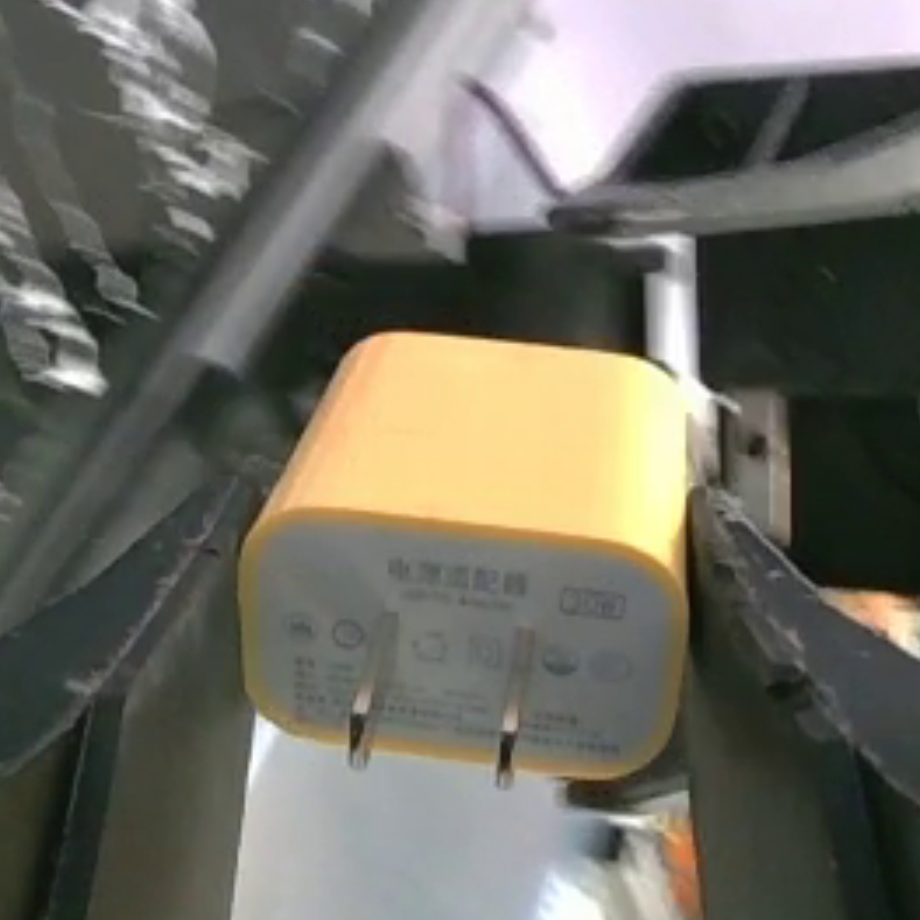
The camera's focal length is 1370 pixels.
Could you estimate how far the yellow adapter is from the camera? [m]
0.125 m
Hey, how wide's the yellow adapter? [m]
0.040 m
